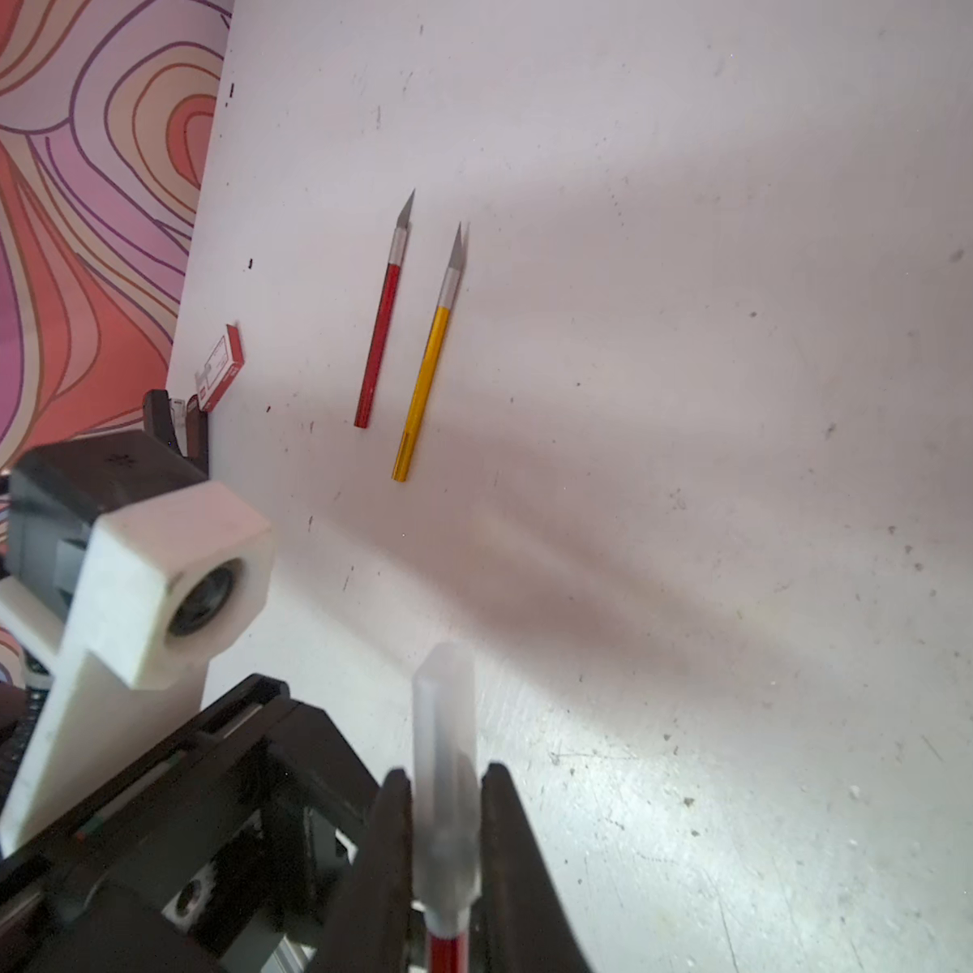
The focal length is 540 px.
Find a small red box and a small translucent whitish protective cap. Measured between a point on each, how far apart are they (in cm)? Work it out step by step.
Small red box: at (222, 366), depth ≈ 47.6 cm
Small translucent whitish protective cap: at (433, 869), depth ≈ 7.0 cm
Difference across the image ≈ 24.4 cm
Depth difference = 47.6 − 7.0 = 40.6 cm
Straight-line distance = √(difference across the image² + depth difference²) = √(24.4² + 40.6²) = 47.4 cm
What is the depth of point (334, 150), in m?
0.404
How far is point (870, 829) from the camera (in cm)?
16.4
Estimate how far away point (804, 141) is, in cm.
19.3
